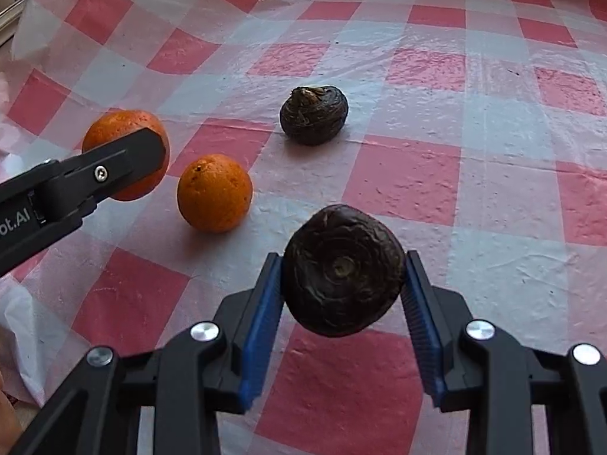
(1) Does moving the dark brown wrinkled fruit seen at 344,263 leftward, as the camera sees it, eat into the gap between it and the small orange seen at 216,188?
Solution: yes
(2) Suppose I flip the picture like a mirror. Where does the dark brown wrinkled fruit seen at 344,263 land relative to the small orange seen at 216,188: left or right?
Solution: left
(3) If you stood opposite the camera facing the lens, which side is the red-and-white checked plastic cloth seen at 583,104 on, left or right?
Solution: left
